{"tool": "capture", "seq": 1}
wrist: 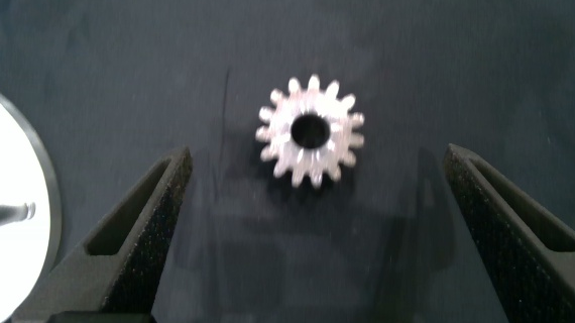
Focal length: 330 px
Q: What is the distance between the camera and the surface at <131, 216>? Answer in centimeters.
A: Roughly 9.1cm.
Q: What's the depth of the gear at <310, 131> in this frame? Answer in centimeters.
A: Roughly 13.9cm.
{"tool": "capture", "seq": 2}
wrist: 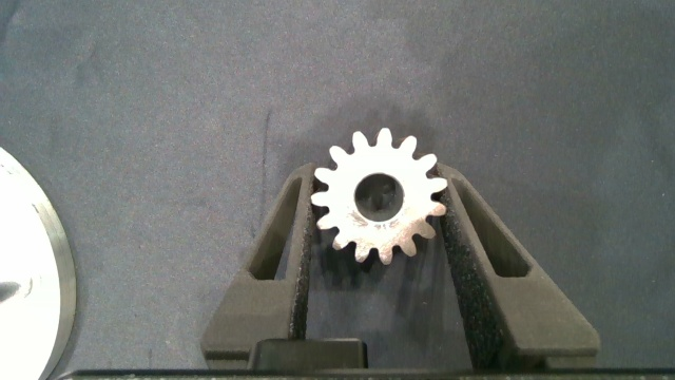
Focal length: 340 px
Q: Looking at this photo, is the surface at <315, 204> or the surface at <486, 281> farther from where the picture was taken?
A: My answer is the surface at <315, 204>.
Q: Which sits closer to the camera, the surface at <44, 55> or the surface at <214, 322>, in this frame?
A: That would be the surface at <214, 322>.
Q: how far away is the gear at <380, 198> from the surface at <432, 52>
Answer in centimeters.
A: approx 5.6cm
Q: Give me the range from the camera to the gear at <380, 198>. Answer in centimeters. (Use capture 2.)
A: It's about 11.9cm away.
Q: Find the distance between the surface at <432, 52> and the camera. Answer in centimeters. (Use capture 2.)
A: The surface at <432, 52> sits about 12.2cm away.
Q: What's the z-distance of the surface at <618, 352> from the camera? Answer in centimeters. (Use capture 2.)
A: The depth is 13.3cm.
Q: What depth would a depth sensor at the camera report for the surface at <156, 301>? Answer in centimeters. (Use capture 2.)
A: The surface at <156, 301> sits about 14.0cm away.
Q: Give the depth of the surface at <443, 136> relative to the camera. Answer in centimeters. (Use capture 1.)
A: It's roughly 15.0cm from the lens.
